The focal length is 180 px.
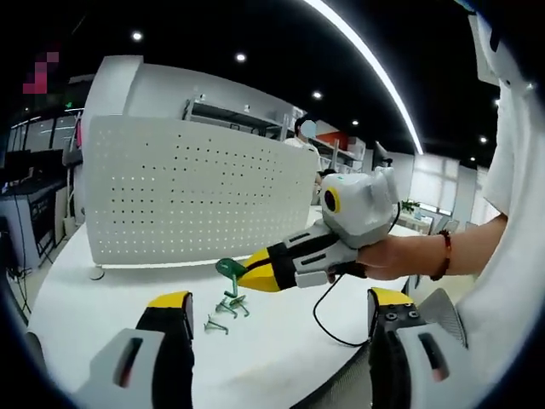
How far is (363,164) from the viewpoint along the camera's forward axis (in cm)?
517.4

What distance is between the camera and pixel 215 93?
239.0 centimetres

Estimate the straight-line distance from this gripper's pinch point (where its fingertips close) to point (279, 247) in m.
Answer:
0.084

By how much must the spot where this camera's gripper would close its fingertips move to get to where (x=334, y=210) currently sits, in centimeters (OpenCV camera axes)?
(6.1, -4.9, 5.2)

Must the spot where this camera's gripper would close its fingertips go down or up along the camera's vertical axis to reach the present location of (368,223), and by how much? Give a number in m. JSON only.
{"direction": "up", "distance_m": 0.037}

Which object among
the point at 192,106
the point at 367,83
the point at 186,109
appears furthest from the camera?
the point at 367,83

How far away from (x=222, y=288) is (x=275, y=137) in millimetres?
3269

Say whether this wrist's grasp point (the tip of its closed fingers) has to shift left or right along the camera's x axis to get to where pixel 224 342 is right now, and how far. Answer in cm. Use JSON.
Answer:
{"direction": "left", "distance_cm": 8.6}

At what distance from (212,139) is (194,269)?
0.338 metres

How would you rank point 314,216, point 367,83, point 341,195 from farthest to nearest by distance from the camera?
1. point 367,83
2. point 314,216
3. point 341,195

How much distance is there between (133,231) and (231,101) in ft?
9.747

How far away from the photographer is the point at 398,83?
194.5cm

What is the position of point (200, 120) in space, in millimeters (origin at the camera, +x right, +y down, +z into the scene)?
(-1192, -1376, 2379)

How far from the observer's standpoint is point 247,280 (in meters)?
0.174

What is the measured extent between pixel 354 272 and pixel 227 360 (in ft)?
0.759

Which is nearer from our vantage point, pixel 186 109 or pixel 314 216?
pixel 314 216

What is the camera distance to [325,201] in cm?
18.8

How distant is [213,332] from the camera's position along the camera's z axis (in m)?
0.247

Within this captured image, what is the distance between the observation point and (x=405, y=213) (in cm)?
316.2

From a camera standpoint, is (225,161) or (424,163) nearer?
(225,161)

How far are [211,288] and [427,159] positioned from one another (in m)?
6.383

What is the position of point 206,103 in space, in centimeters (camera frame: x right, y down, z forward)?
(-89.1, -133.0, 186.2)

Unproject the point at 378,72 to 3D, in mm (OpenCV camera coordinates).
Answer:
(1246, -1672, 1464)

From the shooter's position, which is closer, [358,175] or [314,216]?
[358,175]

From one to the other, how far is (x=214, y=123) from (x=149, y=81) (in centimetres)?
137.0

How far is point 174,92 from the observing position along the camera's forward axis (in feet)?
6.493

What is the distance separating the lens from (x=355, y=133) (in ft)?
15.438
